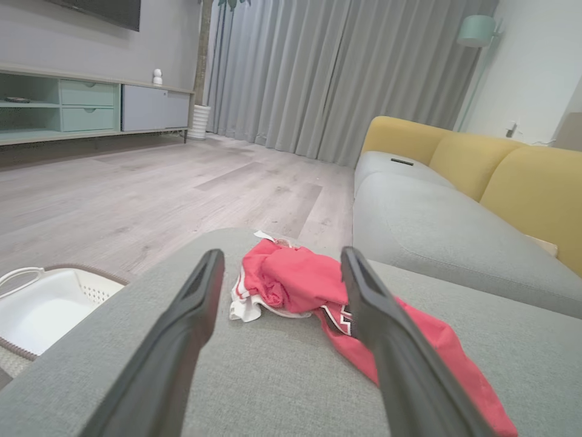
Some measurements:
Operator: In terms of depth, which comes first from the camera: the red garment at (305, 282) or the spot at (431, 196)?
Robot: The red garment at (305, 282).
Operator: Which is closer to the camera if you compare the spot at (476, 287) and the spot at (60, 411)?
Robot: The spot at (60, 411).
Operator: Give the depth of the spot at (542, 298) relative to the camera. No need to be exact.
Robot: About 68 centimetres.
